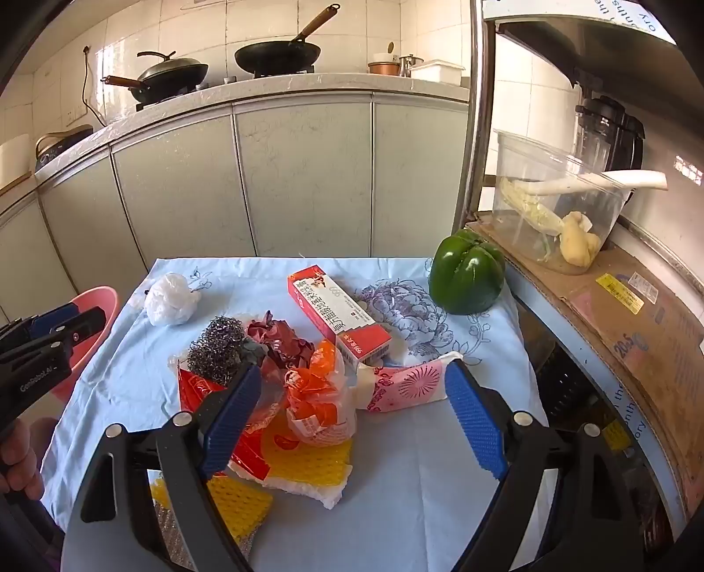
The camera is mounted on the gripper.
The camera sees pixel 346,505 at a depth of 0.147 meters.
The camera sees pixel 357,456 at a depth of 0.179 meters.
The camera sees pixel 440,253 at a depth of 0.272 meters.
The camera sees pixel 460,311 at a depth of 0.284 meters.
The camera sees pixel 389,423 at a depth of 0.201 meters.
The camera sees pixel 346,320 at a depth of 0.260 meters.
